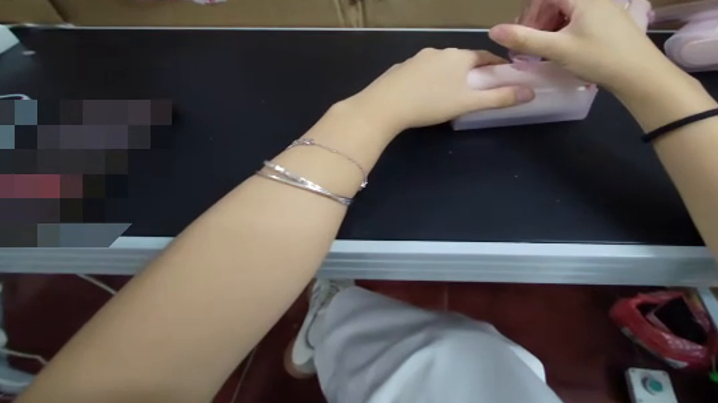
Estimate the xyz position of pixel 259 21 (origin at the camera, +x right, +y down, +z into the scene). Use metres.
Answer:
(-0.126, -0.296, 0.505)

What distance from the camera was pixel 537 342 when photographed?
92.3 centimetres

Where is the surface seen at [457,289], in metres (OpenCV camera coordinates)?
(0.233, 0.257, 1.031)

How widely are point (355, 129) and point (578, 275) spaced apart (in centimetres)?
16.5

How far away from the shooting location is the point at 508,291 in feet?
3.300

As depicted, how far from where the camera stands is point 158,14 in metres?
0.519

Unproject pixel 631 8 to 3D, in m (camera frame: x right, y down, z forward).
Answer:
(0.294, -0.270, 0.367)

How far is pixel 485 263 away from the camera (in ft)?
0.792

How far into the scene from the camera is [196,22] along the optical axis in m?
0.520

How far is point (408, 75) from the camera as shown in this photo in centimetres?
25.7

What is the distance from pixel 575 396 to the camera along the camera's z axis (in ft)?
2.884

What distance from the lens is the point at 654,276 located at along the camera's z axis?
0.230 m

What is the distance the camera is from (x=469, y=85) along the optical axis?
26.5cm

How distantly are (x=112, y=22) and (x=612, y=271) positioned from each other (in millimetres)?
653
